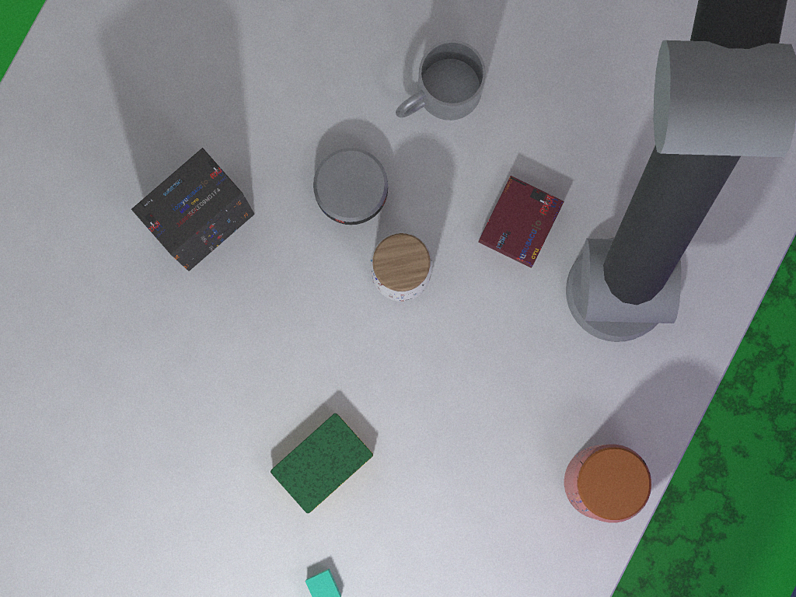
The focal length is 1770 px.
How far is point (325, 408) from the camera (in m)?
2.020
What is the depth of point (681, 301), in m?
2.032
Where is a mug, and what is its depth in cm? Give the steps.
Position in the image: (448, 82)
Edge pixels: (433, 115), (468, 44)
Size in pixels = sqrt((468 - 433)^2 + (115 - 44)^2) = 79 px
Actual size: about 9.0 cm
Depth = focal length * actual size / size in pixels = 1770 * 9.0 / 79 = 201.6 cm
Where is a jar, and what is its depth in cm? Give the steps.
Position in the image: (608, 483)
Edge pixels: (607, 445), (607, 521)
Size in pixels = 521 - 445 = 76 px
Actual size: about 8.1 cm
Depth = focal length * actual size / size in pixels = 1770 * 8.1 / 76 = 188.6 cm
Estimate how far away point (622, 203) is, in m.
2.042
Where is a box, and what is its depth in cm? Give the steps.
Position in the image: (194, 210)
Edge pixels: (159, 240), (230, 179)
Size in pixels = sqrt((230 - 159)^2 + (240 - 179)^2) = 94 px
Actual size: about 10.0 cm
Depth = focal length * actual size / size in pixels = 1770 * 10.0 / 94 = 188.3 cm
